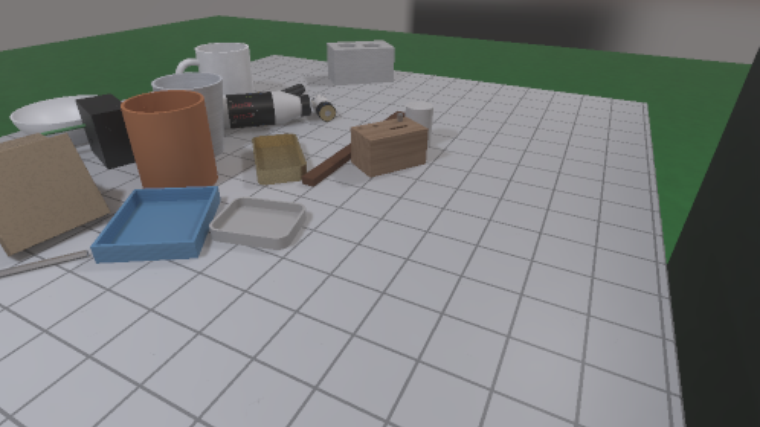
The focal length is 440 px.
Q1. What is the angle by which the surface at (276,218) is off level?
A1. 1 deg

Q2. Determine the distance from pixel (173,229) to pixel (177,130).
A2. 9 cm

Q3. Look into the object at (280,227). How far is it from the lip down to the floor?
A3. 1 cm

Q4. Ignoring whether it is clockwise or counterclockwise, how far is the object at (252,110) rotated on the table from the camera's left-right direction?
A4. 18 deg

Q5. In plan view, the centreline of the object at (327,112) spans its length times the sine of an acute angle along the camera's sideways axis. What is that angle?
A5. 21 deg

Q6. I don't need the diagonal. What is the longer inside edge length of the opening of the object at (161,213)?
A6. 9 cm

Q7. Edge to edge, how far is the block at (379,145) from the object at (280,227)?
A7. 10 cm

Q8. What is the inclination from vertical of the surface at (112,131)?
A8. 0 deg

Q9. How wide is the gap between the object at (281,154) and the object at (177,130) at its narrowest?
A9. 4 cm

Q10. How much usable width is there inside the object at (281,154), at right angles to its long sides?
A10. 5 cm

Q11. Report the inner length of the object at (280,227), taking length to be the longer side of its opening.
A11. 7 cm

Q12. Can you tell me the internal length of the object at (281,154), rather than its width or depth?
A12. 10 cm

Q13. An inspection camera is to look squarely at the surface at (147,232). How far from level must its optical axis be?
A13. 90 deg

